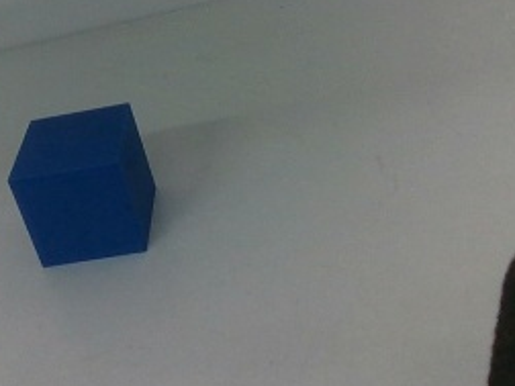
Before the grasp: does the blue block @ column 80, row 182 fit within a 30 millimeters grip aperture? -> no
